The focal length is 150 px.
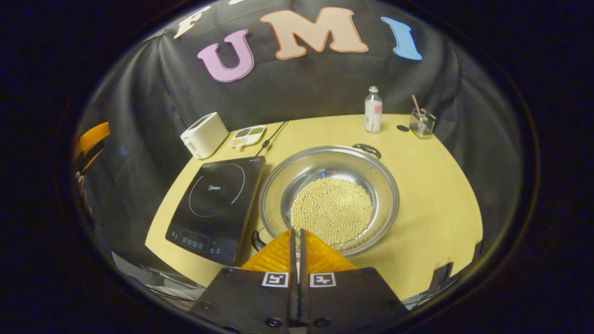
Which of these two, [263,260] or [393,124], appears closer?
[263,260]

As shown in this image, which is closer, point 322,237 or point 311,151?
point 322,237

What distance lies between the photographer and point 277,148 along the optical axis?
54.4cm

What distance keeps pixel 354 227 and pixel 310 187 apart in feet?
0.521

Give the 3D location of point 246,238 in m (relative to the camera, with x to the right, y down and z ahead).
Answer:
(-0.119, 0.179, 0.300)

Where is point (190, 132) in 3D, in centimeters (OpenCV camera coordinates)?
(-43.9, -17.7, 47.8)

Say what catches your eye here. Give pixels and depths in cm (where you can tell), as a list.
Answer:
- white toaster [204,134]: 54.1 cm
- small bottle [373,110]: 41.5 cm
- stick [416,105]
- black induction cooktop [218,199]: 34.1 cm

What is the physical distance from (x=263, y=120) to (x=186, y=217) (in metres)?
0.594

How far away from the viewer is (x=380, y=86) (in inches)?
18.32

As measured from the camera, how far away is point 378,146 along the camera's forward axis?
436mm

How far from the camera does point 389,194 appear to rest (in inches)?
9.70

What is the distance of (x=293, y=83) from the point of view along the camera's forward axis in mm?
527

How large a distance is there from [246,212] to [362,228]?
9.84 inches

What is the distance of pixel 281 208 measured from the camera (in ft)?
1.100

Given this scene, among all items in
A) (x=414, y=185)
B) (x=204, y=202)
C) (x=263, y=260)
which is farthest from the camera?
(x=204, y=202)

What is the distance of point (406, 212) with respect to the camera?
0.261m

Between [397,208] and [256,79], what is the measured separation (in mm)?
703

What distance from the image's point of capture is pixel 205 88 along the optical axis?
52.0 centimetres
